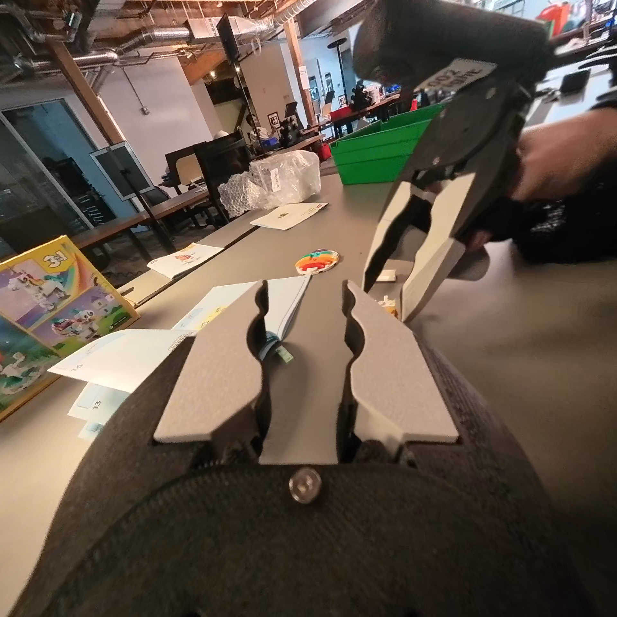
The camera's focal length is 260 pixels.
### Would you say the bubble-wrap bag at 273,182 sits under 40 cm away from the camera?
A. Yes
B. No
B. No

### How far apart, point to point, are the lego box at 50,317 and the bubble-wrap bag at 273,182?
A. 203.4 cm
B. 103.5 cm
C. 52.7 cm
C. 52.7 cm

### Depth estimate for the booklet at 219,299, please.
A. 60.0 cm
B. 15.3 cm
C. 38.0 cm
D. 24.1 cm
C. 38.0 cm

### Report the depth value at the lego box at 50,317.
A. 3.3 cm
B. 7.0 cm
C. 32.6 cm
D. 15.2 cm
C. 32.6 cm

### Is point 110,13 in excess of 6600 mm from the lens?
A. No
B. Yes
A. No

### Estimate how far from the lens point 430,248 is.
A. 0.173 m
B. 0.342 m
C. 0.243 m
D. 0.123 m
A. 0.173 m

